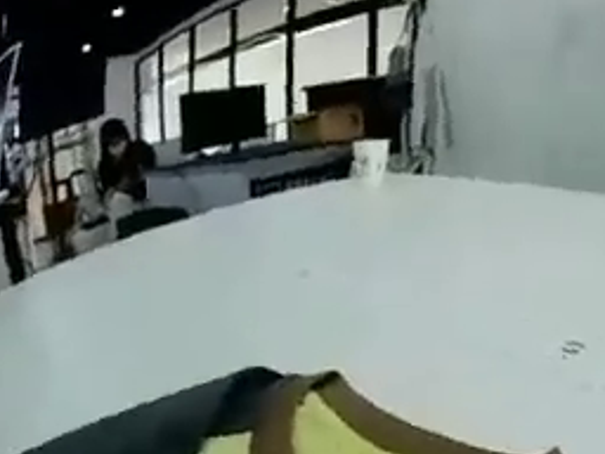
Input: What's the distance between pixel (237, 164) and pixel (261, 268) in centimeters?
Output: Approx. 190.6cm
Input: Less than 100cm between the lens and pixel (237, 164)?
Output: No
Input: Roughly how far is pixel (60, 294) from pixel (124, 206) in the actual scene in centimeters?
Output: Approx. 290.9cm
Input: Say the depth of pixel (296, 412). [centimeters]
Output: Approx. 22.2cm
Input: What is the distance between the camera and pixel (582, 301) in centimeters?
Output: Approx. 31.4cm
